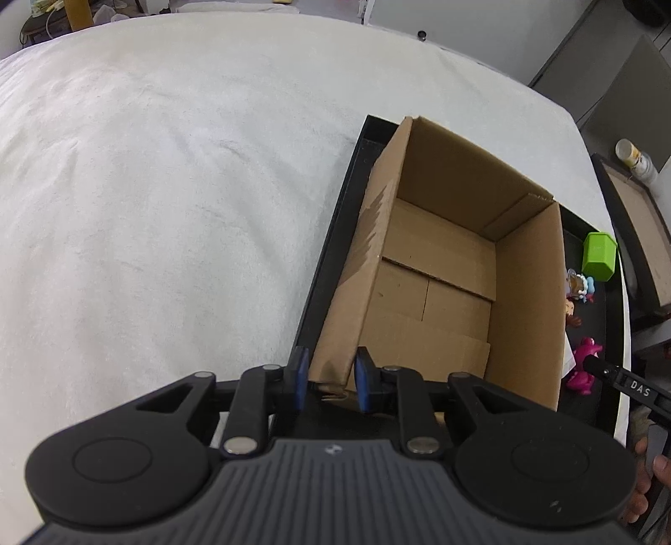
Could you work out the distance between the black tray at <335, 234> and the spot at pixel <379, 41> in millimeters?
370 millimeters
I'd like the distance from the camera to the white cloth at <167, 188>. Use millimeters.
240 millimeters
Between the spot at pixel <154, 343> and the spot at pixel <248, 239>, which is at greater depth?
the spot at pixel <248, 239>
